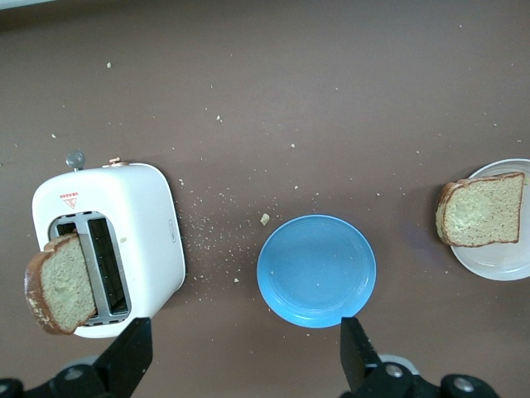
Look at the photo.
If we only count the gripper's forward direction, how far is the white toaster at pixel 145,232 from the fingertips? 26.1 centimetres.
how much to nudge the hand left or right for the white toaster at pixel 145,232 15.3 centimetres to the left.
